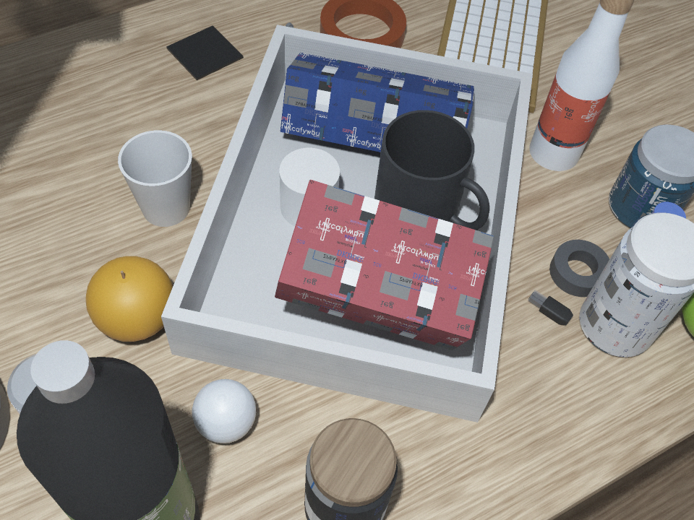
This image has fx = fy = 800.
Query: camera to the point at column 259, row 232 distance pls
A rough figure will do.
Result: ~86 cm
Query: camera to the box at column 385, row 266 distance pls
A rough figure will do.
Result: ~69 cm
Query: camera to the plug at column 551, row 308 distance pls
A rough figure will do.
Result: ~81 cm
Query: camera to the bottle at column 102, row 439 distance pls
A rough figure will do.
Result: ~45 cm
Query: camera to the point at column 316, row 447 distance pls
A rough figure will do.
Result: ~60 cm
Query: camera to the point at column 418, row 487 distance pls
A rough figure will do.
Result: ~72 cm
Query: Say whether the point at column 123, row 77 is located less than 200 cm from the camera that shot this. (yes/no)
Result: yes
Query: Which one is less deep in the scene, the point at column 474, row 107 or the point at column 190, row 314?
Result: the point at column 190, row 314
